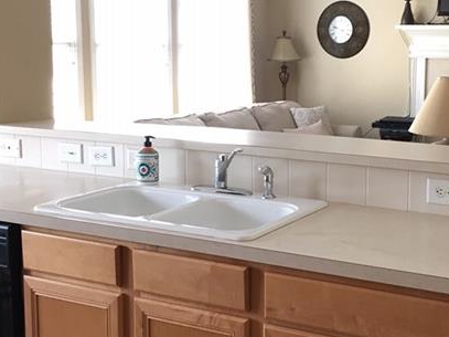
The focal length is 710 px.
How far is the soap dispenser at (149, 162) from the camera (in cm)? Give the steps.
Endpoints: (147, 136), (147, 183)
True size ≈ 18.7 cm
Size in the image = 183 − 136 = 47 px
Distance from the camera = focal length × true size / size in the image = 710 × 18.7 / 47 = 282.5 cm
